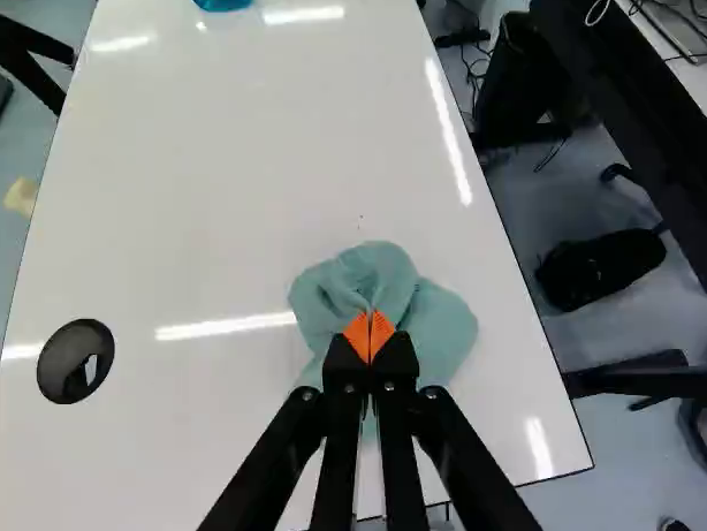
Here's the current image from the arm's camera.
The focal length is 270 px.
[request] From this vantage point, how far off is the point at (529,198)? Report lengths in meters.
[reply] Around 1.225 meters.
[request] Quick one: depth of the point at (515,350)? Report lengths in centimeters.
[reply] Around 27.6 centimeters.
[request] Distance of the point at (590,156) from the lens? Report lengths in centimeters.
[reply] Around 128.9 centimeters.
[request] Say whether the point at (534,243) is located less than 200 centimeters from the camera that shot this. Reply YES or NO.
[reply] YES.
